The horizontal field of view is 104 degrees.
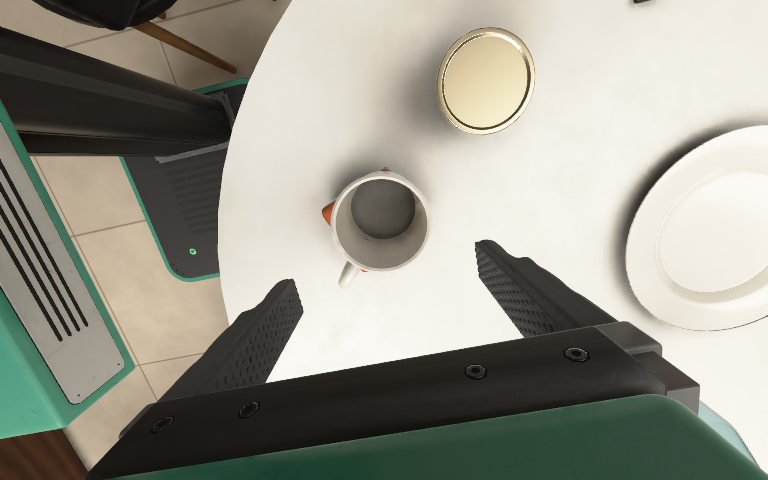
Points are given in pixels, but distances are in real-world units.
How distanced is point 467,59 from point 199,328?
1.413m

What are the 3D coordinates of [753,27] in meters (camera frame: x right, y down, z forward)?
(0.400, -0.230, 0.325)

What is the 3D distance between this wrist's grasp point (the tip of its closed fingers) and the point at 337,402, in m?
0.122

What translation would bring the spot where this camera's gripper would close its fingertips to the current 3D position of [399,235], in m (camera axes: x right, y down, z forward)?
(0.015, -0.028, 0.138)

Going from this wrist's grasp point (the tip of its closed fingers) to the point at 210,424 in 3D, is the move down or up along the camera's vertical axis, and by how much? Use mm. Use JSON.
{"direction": "down", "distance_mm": 17}

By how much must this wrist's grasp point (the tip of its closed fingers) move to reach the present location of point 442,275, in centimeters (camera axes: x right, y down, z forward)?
(7.8, 2.5, 22.3)

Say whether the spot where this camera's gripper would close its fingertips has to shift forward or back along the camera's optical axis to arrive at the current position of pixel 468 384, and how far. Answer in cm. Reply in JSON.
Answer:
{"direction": "back", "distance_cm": 12.4}

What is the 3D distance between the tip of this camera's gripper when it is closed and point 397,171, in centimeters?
21.6

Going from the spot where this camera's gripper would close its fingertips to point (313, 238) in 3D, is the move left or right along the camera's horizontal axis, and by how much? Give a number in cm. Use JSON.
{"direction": "left", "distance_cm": 9.4}

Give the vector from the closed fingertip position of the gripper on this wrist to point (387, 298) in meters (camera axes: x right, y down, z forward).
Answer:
(0.004, 0.058, 0.233)

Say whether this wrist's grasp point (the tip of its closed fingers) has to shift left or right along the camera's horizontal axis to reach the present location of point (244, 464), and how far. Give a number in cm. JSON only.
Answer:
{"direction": "left", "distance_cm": 2.6}

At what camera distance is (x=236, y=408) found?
2.68 inches

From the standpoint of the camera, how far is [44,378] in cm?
25.3

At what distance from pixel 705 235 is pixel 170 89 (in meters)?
0.899

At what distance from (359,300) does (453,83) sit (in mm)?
287

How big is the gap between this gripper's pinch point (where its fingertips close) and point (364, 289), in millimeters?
236

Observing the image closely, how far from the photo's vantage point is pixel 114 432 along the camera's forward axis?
142.4 cm

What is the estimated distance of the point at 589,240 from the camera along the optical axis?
391 mm

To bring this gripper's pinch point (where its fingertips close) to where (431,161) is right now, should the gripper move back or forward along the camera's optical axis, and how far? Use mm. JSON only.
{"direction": "forward", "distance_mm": 183}

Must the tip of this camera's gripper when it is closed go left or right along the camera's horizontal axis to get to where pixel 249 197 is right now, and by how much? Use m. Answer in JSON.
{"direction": "left", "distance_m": 0.172}
